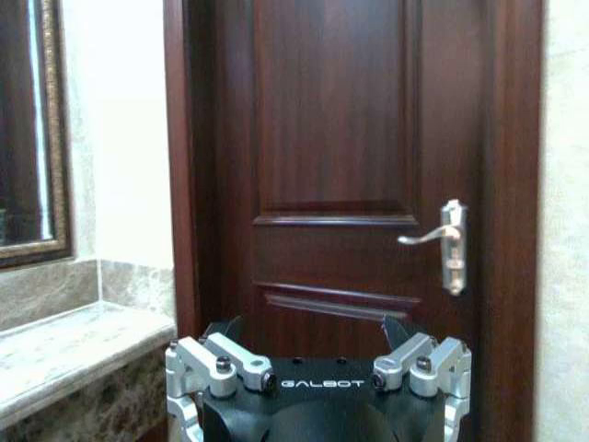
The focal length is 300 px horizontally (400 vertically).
Operator: Now find how far the spot at pixel 456,254 is from the spot at pixel 205,78. Measure in m. Reply in plain English.
Robot: It comes to 0.735 meters.
Operator: Which is the far one, the spot at pixel 456,254 or the spot at pixel 5,310? Reply in plain English.
Robot: The spot at pixel 5,310 is deeper.
Operator: Please report the distance between the lens and the spot at pixel 472,238. Measure in m. Reply in plain English.
Robot: Roughly 0.601 meters from the viewpoint.
Operator: How far from the camera would you say the spot at pixel 205,78 is? Measure in m. Reply in plain English.
Robot: Estimated at 0.854 meters.
